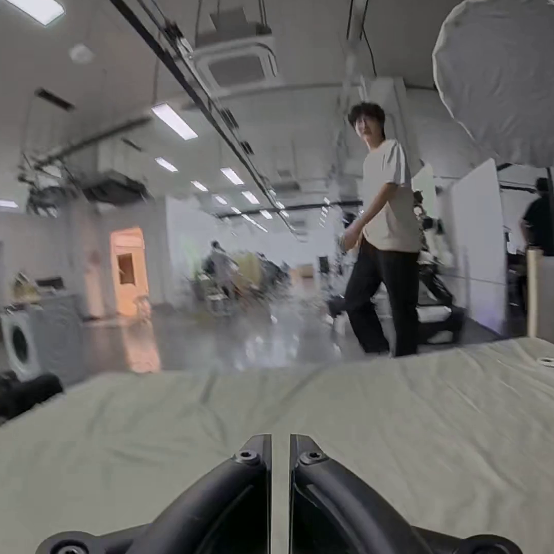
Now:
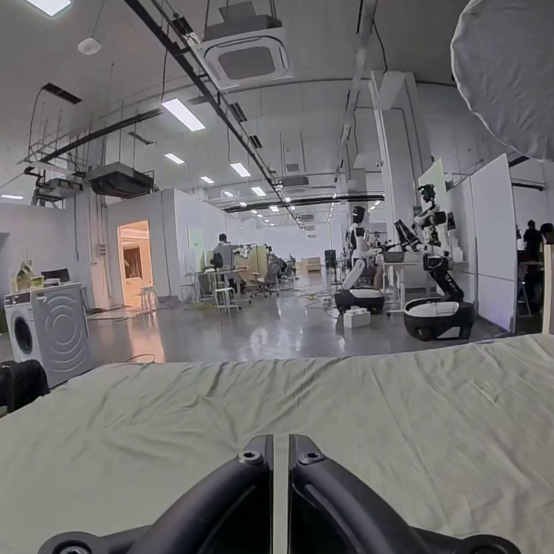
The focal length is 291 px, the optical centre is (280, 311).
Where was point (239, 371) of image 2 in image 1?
[233, 378]
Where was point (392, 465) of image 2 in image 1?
[372, 467]
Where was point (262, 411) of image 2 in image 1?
[251, 417]
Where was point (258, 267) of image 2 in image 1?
[251, 274]
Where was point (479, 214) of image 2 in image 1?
[466, 219]
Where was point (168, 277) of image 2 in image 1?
[161, 284]
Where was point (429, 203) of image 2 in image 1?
[417, 208]
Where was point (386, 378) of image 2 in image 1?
[371, 383]
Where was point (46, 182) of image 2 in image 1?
[40, 190]
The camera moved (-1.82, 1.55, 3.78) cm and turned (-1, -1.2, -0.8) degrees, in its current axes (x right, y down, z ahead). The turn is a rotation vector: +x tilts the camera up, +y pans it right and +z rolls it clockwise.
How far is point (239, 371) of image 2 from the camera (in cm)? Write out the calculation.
Match in image 1: (233, 378)
Lens distortion: small
Without the rotation = (233, 378) rotated by (1, 1.2, 0.8) degrees = (239, 372)
Disparity in y = 372 - 371 = 1 px, too small to triangulate
Estimated depth ≈ 96.4 cm
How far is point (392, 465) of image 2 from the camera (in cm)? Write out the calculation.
Match in image 1: (372, 467)
Lens distortion: too large to triangulate
Estimated depth ≈ 43.0 cm
